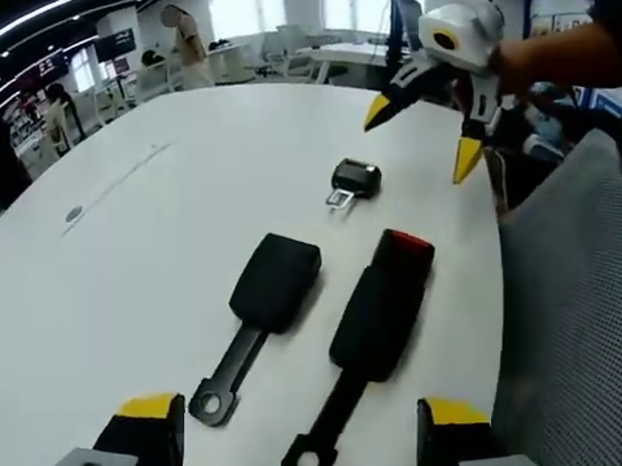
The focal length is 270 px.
Tell me the distance between the camera and pixel <450, 290>. [millimeters]
223 mm
Looking at this photo, what's the depth of pixel <263, 379> (millimeters)?
171 mm
Which is closer: pixel <472, 150>, pixel <141, 225>?
pixel <472, 150>
What is the distance between the camera and pixel <369, 298> (millimeters)?
183 mm
